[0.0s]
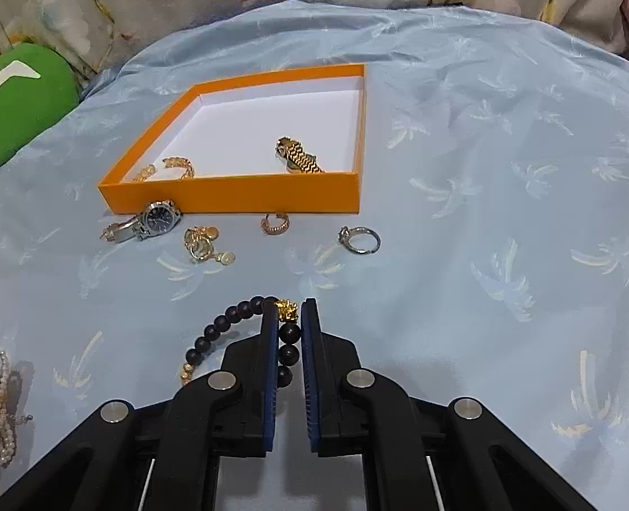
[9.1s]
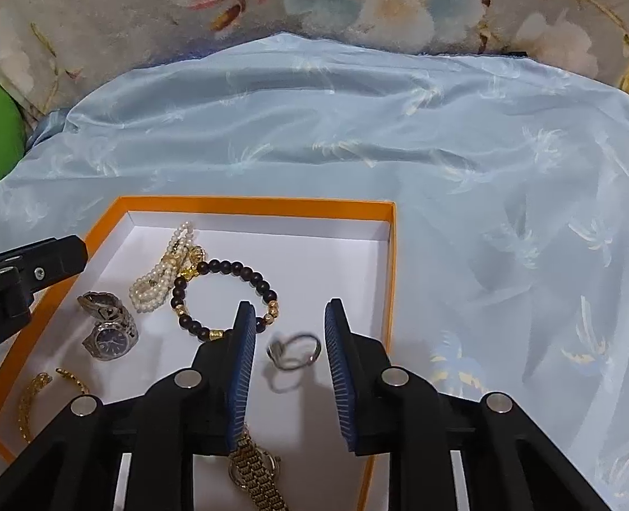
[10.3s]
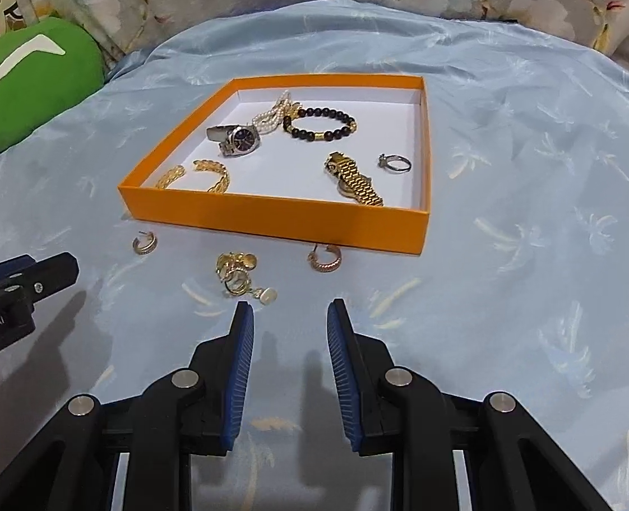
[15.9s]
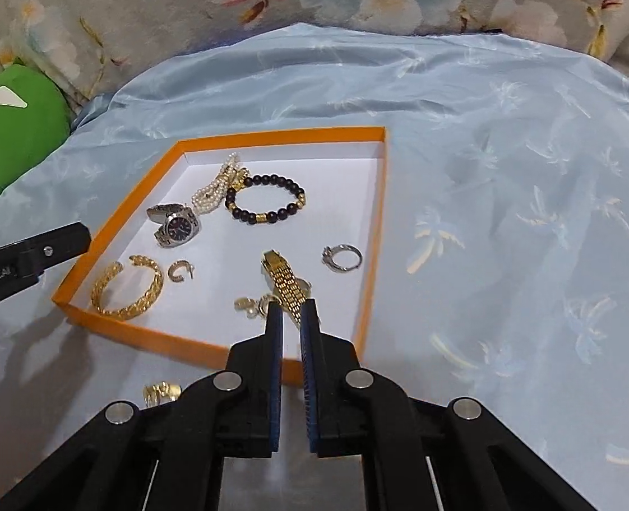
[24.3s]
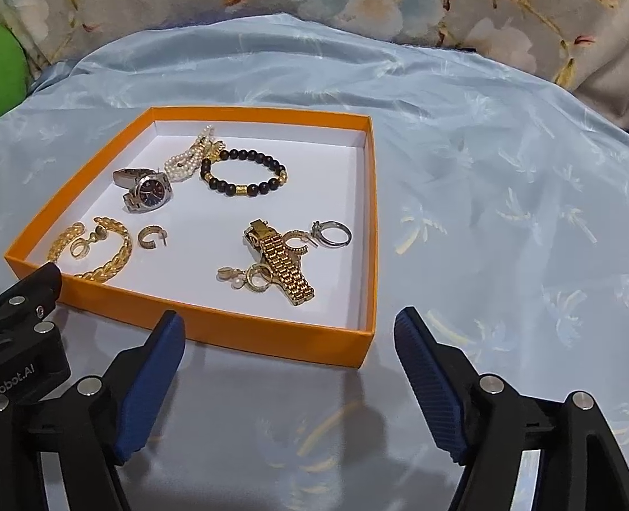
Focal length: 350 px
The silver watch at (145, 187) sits 22 cm from the camera.
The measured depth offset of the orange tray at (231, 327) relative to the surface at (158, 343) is 5 cm.
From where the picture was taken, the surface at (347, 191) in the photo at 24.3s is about 25 cm away.
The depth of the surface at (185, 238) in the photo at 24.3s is 21 cm.
